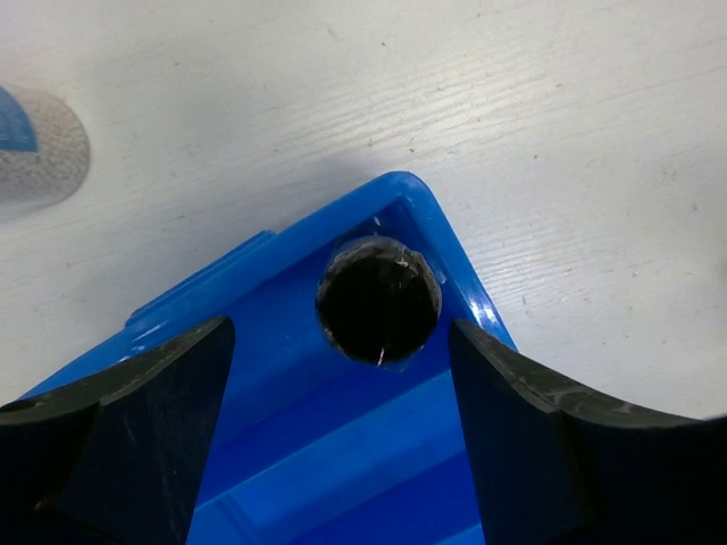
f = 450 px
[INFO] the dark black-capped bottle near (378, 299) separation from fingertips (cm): 2
